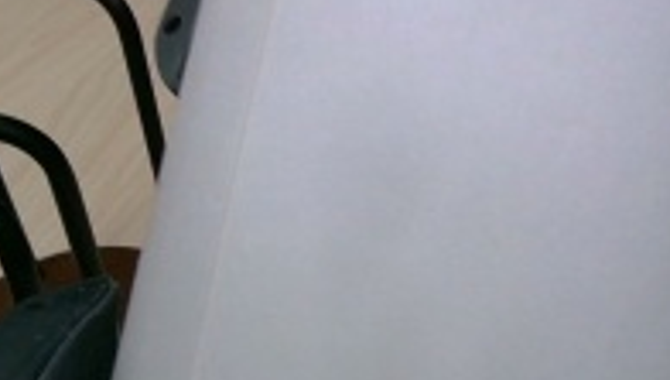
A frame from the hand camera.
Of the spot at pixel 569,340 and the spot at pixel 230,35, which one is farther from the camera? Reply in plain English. Ranking the spot at pixel 230,35 and the spot at pixel 569,340 by depth, the farther comes out as the spot at pixel 230,35.
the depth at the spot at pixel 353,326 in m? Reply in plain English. The distance between the lens and the spot at pixel 353,326 is 0.065 m.
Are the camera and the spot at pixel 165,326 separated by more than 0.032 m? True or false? true
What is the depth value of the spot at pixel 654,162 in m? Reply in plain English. From the look of it, the spot at pixel 654,162 is 0.061 m from the camera.
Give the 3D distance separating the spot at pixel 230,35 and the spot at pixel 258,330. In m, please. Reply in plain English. distance from the spot at pixel 230,35 to the spot at pixel 258,330 is roughly 0.031 m
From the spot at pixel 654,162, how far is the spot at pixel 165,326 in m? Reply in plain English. The actual distance between the spot at pixel 654,162 and the spot at pixel 165,326 is close to 0.045 m.
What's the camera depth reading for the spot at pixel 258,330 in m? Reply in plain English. From where the picture was taken, the spot at pixel 258,330 is about 0.068 m away.
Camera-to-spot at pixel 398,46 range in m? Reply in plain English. Looking through the camera, the spot at pixel 398,46 is about 0.067 m away.
